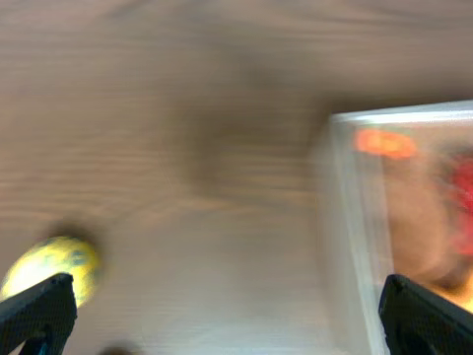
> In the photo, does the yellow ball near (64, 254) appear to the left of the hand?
Yes.
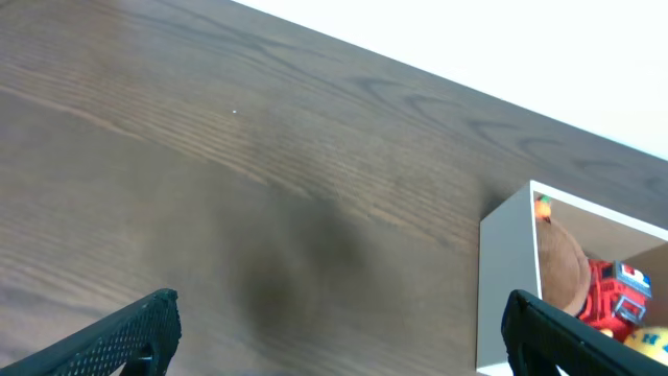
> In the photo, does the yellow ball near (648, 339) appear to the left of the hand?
No.
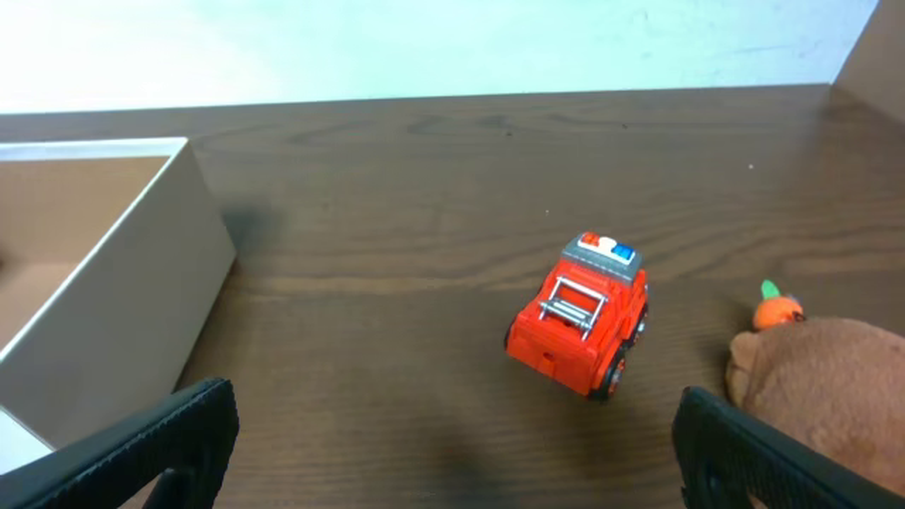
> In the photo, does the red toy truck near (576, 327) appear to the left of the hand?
No.
